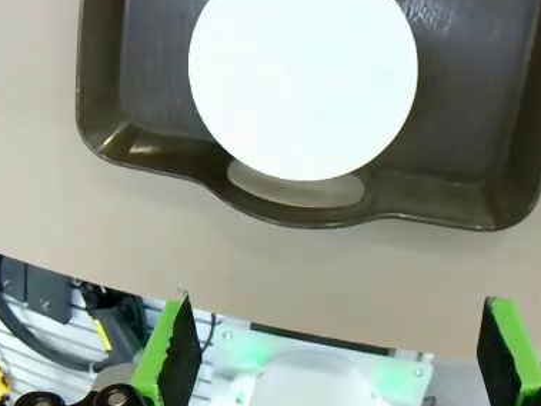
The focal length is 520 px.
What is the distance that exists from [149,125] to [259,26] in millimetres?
124

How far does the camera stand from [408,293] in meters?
0.346

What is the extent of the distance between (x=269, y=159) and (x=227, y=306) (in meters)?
0.156

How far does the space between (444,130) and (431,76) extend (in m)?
0.034

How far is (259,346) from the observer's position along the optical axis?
55.8 centimetres

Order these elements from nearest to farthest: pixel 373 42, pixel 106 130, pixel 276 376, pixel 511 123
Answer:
1. pixel 373 42
2. pixel 511 123
3. pixel 106 130
4. pixel 276 376

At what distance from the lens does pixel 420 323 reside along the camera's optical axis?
0.354 meters

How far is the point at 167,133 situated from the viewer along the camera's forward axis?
331mm

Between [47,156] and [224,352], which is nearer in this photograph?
[47,156]

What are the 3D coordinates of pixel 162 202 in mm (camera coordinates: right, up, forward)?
(-76, 0, 357)

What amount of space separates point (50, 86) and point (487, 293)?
1.115 ft

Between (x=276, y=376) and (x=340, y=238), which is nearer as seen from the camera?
(x=340, y=238)

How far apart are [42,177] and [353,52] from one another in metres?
0.260

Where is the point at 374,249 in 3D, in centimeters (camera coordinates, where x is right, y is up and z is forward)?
(6.9, -3.1, 33.8)

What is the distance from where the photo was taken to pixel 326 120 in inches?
9.83

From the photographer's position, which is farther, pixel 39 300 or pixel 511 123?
pixel 39 300

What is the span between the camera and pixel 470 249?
32.4 cm

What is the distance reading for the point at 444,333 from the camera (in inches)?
13.92

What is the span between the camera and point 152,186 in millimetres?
354

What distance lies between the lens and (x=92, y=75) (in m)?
0.308

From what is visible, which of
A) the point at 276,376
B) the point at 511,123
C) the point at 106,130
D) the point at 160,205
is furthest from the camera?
the point at 276,376

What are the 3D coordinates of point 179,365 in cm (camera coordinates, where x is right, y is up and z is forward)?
(-2.4, -4.1, 12.6)

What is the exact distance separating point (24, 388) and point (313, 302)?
58.4 cm
